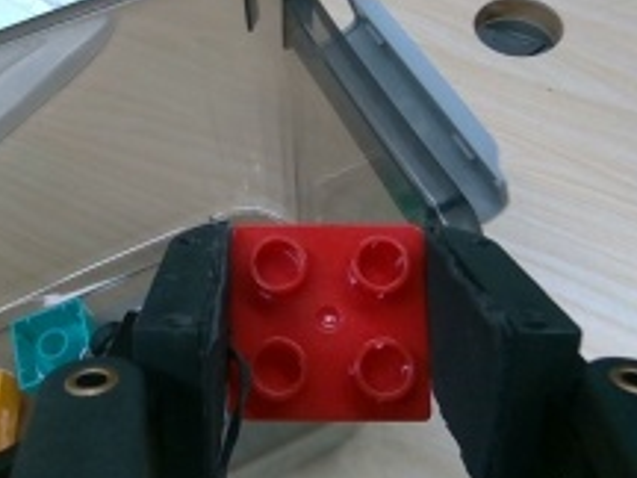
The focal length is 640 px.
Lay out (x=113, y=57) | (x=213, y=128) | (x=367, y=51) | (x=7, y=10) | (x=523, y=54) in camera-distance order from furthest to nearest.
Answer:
(x=7, y=10)
(x=523, y=54)
(x=213, y=128)
(x=113, y=57)
(x=367, y=51)

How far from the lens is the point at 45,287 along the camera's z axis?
30.6 centimetres

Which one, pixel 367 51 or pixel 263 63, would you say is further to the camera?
pixel 263 63

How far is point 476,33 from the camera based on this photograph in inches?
15.09

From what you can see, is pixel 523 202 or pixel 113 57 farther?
pixel 523 202

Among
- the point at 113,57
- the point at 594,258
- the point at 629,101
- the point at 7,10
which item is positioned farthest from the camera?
the point at 7,10

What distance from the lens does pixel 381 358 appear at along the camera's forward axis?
0.10 meters

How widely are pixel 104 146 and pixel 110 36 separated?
0.05 m

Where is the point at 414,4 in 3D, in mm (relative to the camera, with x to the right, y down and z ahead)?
(57, -142, 392)

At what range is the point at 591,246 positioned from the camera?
30.6 centimetres

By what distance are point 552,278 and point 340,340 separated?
0.22 m

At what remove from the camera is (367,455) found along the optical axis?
0.26 metres

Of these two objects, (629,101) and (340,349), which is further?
(629,101)

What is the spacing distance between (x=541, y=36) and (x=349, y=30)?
8.35 inches

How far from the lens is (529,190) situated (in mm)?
322

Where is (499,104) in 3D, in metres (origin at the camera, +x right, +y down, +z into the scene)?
(0.096, -0.072, 0.350)

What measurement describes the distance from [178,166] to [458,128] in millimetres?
149

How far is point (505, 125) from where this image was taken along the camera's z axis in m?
0.34

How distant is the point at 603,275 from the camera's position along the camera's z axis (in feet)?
0.98

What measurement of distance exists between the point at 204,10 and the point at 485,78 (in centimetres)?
18.7

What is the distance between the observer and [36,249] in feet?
0.97

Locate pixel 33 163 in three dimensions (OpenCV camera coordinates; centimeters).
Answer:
(-11.7, -3.1, 25.4)

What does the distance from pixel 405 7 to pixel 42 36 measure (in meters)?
0.24
